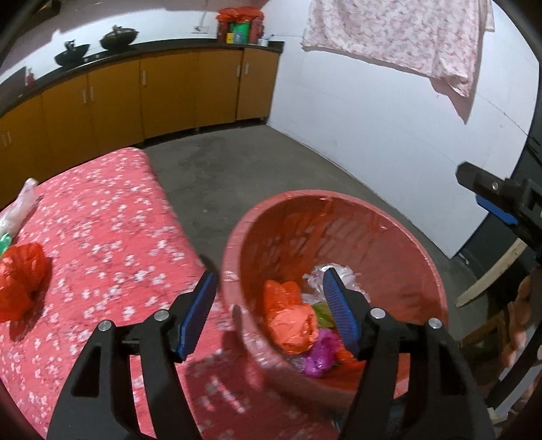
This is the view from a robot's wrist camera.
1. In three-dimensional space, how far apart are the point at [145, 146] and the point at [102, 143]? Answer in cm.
Best guess: 37.5 cm.
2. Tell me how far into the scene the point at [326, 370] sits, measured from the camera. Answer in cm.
About 24.2 cm.
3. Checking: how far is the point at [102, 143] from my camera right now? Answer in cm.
The depth is 103.3 cm.
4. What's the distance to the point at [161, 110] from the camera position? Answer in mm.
Somewhere near 1199 mm.
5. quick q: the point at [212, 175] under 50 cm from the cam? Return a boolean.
false
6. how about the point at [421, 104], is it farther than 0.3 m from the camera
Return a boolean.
true
